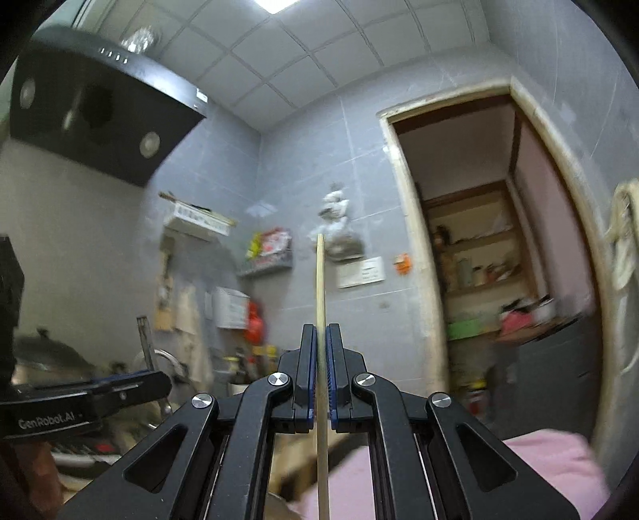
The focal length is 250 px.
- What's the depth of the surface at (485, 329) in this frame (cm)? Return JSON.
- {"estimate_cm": 153}
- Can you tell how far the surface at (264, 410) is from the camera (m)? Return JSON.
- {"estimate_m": 0.07}
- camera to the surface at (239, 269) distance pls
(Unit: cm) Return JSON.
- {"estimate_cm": 110}
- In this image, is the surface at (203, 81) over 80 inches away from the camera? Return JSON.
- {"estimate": false}
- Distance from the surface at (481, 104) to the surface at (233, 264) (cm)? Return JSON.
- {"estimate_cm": 143}
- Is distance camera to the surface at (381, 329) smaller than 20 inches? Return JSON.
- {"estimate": false}
